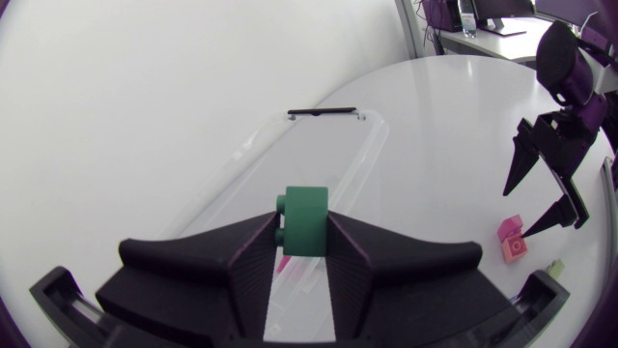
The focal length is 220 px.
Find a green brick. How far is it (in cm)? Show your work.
Position in the image: (306, 221)
Edge pixels: (299, 257), (303, 187)
Apparent size = sqrt((303 - 299)^2 + (257 - 187)^2) = 70 px
Real size: about 3.4 cm
Distance from the camera = focal length * real size / apparent size = 220 * 3.4 / 70 = 10.7 cm
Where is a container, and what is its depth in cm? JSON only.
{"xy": [333, 145], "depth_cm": 51.9}
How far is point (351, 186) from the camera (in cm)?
17.0
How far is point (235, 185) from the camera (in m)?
0.558
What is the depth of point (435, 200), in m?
0.297
